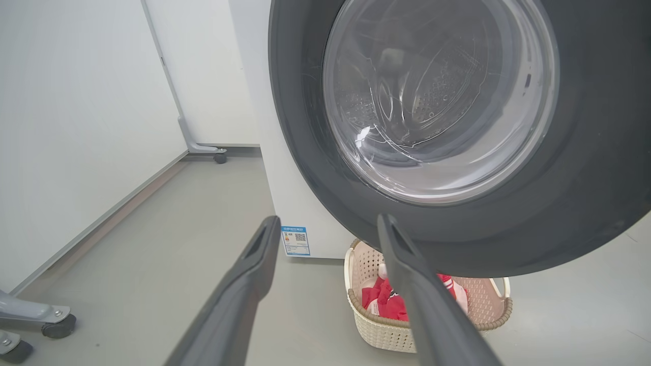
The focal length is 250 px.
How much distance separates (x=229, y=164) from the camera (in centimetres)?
103.4

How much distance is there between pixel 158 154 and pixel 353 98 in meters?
0.86

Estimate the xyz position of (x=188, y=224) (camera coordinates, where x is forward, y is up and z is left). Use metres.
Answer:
(0.724, -0.085, 0.410)

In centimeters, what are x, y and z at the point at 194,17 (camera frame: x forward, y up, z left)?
(80.0, 60.1, 44.6)

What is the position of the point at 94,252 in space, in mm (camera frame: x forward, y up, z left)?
(629, -148, 616)

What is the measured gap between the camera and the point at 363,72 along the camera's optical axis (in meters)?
0.42

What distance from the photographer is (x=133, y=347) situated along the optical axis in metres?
0.45

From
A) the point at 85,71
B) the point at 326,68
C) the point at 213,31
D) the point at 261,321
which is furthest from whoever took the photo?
the point at 213,31

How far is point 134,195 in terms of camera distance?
2.704 ft

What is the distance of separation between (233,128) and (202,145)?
0.609 feet

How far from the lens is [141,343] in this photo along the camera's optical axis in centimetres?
45.8

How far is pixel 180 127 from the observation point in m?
1.03

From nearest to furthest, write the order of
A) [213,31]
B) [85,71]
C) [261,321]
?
[261,321] < [85,71] < [213,31]

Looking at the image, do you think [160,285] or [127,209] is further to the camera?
[127,209]

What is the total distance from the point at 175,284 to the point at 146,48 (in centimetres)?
80.2

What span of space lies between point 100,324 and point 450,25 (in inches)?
33.15

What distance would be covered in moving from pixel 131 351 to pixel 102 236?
0.39m

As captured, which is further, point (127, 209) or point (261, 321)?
point (127, 209)

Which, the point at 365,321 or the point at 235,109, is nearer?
the point at 365,321

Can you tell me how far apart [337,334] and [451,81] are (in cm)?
52.0

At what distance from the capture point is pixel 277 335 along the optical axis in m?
0.49

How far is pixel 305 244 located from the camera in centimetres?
61.6

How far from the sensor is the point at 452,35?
37.7 centimetres
